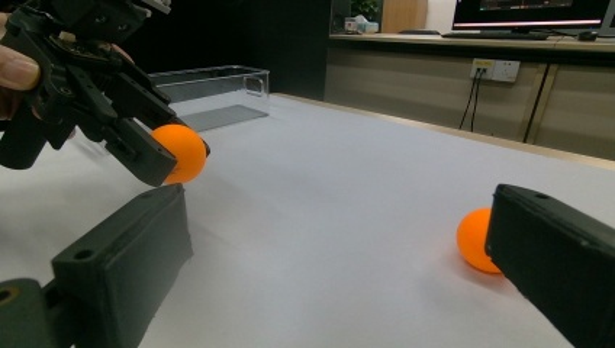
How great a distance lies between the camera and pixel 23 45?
0.576ft

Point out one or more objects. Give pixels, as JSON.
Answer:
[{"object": "long clear plastic bin", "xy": [211, 83]}]

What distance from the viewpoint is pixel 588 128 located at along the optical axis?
3.922ft

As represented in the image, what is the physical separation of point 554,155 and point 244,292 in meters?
0.444

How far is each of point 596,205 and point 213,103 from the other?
442mm

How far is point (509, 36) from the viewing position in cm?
133.8

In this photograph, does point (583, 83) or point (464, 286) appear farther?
point (583, 83)

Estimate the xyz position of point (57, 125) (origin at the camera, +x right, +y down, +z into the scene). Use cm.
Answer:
(-15.3, -2.9, 19.1)

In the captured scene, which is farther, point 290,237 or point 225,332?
point 290,237

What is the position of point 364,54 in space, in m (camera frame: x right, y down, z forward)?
(0.313, -0.647, 1.705)

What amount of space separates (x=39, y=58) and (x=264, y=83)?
34.7cm

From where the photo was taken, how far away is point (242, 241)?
9.03 inches

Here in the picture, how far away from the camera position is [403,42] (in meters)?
1.503

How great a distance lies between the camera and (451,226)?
0.244 m

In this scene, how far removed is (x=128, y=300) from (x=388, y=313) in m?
0.145

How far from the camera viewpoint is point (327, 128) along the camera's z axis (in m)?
0.467

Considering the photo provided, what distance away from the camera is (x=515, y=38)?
1.302m

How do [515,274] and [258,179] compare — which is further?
[258,179]
